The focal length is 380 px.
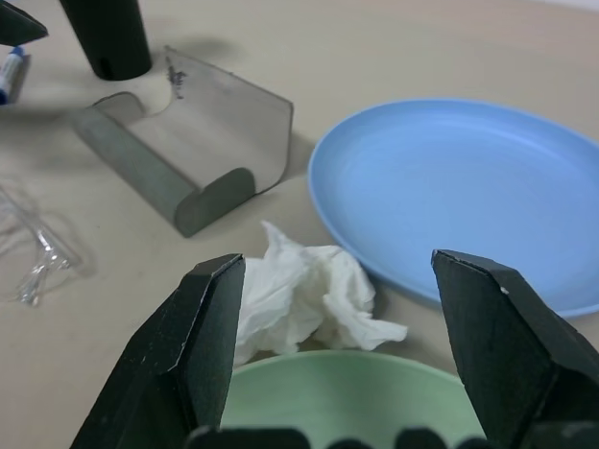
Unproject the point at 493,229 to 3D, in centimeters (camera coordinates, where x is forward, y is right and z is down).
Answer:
(20.8, 10.6, 0.3)

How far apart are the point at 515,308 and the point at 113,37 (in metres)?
0.397

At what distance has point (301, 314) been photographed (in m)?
0.157

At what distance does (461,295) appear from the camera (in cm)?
8.6

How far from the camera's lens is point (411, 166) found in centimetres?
24.4

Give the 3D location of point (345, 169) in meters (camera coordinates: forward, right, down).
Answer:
(0.241, 0.029, -0.035)

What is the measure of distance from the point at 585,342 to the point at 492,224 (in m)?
0.159

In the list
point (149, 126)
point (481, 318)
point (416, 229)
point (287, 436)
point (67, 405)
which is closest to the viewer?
point (287, 436)

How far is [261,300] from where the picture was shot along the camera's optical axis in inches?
5.75

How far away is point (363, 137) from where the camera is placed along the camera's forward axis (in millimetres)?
255

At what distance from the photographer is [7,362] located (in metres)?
0.165

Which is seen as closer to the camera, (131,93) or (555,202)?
(555,202)

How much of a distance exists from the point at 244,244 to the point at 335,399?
9.7 cm

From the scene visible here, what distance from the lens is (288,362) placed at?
0.471 feet

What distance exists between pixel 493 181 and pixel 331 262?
134 mm

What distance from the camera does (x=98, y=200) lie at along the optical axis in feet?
0.771

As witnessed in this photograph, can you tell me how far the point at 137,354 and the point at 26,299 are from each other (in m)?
0.166

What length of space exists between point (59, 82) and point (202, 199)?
26.4 centimetres

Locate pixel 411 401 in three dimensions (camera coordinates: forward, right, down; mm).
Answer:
(140, 41, 66)

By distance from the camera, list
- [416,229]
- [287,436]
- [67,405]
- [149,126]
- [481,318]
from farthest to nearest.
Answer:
[149,126]
[416,229]
[67,405]
[481,318]
[287,436]

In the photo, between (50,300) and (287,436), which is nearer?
(287,436)

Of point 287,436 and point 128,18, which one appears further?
point 128,18

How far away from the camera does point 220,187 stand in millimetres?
221
